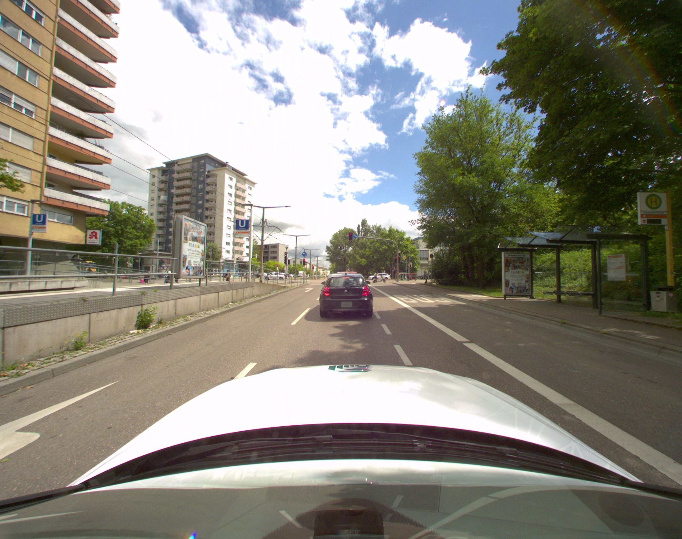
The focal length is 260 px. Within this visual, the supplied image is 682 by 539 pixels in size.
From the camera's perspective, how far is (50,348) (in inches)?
160

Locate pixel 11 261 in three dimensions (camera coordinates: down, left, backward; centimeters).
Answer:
(-54, 2861, -2185)

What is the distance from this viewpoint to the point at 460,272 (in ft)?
88.4

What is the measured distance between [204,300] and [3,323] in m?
5.10

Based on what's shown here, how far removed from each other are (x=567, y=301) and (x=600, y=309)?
3.35 meters

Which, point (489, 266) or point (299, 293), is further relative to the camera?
point (489, 266)

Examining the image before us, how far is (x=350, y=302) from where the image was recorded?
25.5 feet

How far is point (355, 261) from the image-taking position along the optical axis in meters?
72.6

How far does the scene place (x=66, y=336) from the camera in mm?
4436

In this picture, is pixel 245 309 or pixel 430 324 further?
pixel 245 309

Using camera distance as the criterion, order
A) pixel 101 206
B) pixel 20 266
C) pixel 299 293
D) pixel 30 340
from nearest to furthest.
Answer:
pixel 30 340 → pixel 299 293 → pixel 20 266 → pixel 101 206

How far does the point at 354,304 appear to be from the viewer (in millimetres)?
7805

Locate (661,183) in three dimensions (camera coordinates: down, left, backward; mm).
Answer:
(-3072, -11579, -9372)

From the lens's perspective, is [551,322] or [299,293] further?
[299,293]

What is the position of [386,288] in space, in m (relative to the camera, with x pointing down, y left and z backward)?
(1.69, -3.47, -21.94)

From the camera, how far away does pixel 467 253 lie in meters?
19.5

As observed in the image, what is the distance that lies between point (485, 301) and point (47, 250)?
41.6 feet

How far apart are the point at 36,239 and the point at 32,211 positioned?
244cm

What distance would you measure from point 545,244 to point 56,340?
14.7 metres

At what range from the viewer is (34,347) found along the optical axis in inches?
157

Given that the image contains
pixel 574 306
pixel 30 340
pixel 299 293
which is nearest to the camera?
pixel 30 340

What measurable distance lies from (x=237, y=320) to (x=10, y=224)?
89.1ft

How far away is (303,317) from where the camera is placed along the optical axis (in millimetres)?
8060
